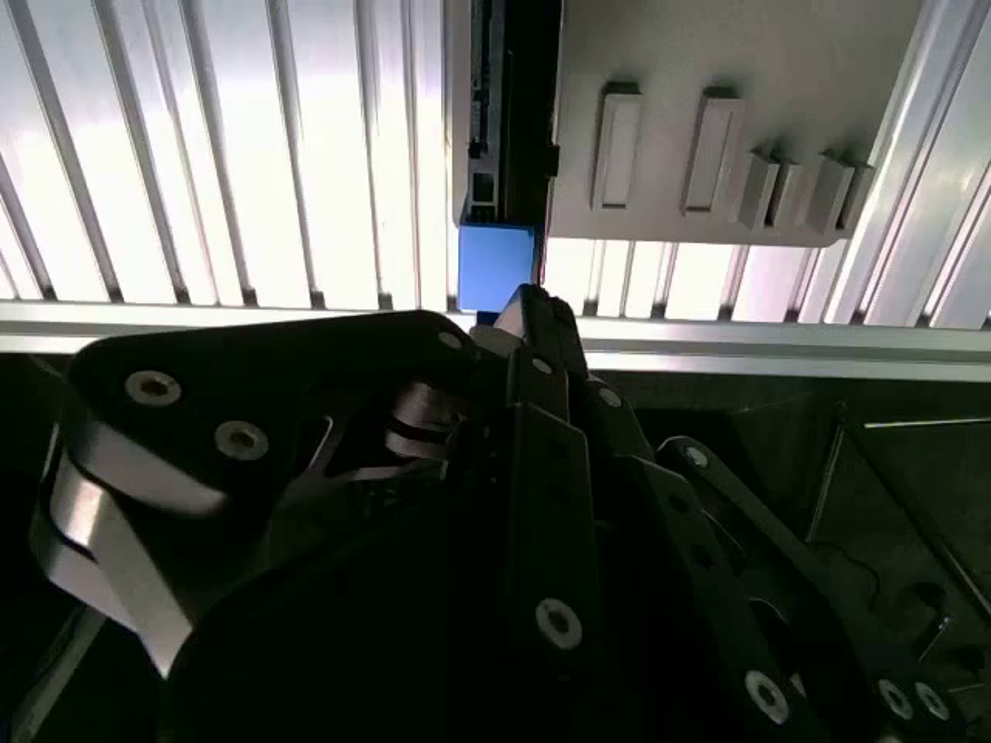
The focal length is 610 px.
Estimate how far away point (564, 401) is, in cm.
11.4
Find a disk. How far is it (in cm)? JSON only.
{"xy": [496, 265], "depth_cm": 17.7}
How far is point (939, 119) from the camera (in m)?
0.294
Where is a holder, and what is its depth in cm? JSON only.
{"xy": [697, 79], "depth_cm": 27.9}
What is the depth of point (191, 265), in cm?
34.5
